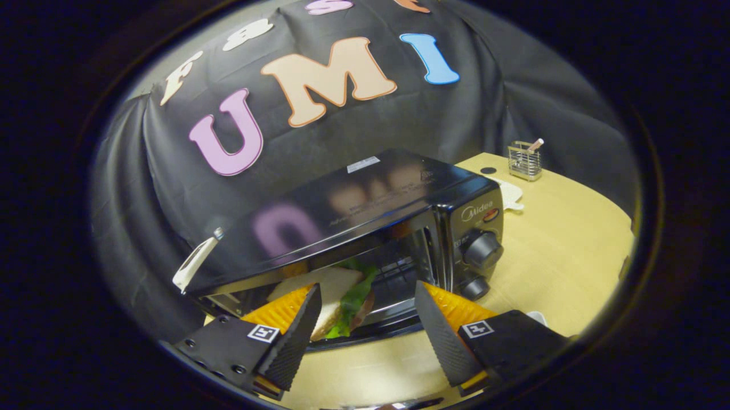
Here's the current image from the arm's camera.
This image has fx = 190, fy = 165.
From the lens, pixel (x=386, y=134) is about 567 millimeters away.
The distance from the camera to pixel (x=422, y=193) is 129 millimeters.
Looking at pixel (x=252, y=317) and pixel (x=280, y=143), the camera sits closer to pixel (x=252, y=317).
